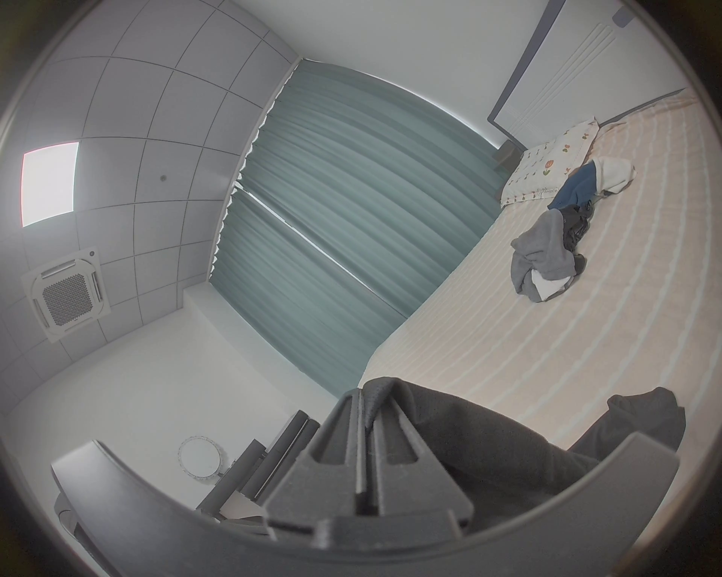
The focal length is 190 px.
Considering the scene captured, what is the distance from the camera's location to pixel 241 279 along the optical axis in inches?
95.20

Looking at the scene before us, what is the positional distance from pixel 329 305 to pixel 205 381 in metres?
1.97

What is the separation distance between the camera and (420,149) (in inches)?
54.20

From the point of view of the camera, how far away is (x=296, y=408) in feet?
7.14

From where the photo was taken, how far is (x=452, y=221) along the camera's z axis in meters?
1.49

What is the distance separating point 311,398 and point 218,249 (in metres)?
2.47

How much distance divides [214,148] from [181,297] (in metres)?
2.17

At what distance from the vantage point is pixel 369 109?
53.76 inches

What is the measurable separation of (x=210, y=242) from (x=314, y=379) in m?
2.44

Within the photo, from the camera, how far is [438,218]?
4.960 feet

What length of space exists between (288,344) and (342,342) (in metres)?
0.82

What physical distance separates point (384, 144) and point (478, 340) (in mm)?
1679

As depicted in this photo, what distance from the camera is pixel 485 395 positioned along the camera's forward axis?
1.226ft

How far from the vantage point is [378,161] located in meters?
1.50

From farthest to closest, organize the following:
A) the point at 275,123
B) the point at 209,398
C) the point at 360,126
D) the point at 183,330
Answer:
1. the point at 183,330
2. the point at 209,398
3. the point at 275,123
4. the point at 360,126

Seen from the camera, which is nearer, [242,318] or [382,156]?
[382,156]

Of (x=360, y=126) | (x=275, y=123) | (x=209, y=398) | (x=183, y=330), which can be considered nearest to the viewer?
(x=360, y=126)

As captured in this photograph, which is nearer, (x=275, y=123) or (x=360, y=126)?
(x=360, y=126)

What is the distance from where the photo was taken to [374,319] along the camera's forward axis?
1.97 metres

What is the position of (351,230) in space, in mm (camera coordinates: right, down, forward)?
(-79, -536, 1764)

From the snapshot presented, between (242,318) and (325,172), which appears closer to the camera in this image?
(325,172)

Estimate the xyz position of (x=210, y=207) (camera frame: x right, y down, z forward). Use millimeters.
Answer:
(-1854, -1007, 1928)

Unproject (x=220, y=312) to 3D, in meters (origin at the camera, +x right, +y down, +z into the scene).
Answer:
(-2.044, 0.351, 2.463)
